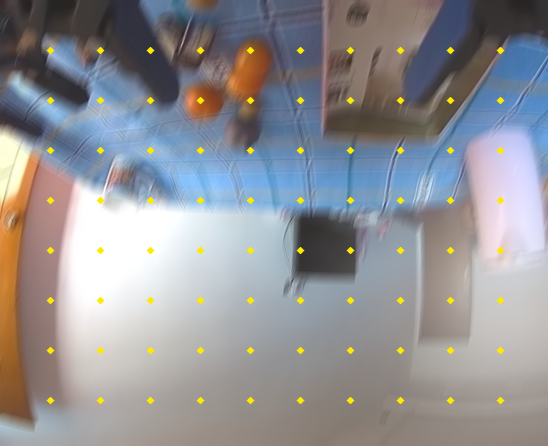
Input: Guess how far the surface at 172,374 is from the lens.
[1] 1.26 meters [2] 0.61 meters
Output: 1
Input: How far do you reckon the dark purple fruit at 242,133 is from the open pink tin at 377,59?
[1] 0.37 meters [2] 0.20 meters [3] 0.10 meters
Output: 2
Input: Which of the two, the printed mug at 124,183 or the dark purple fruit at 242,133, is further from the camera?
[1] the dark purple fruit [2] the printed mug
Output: 2
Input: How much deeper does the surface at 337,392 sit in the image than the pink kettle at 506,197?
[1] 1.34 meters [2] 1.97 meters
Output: 2
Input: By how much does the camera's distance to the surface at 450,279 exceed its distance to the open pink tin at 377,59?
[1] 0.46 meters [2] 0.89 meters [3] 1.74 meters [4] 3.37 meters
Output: 4
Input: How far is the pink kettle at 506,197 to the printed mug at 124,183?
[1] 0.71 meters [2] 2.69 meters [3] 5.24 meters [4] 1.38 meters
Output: 1
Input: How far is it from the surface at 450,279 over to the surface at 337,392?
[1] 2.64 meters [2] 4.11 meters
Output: 1
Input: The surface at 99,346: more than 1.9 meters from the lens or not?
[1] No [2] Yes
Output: 1
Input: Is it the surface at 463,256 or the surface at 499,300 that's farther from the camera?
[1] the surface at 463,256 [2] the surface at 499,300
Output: 1
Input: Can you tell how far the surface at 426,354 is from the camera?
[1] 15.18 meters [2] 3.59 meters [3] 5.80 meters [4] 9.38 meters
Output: 2
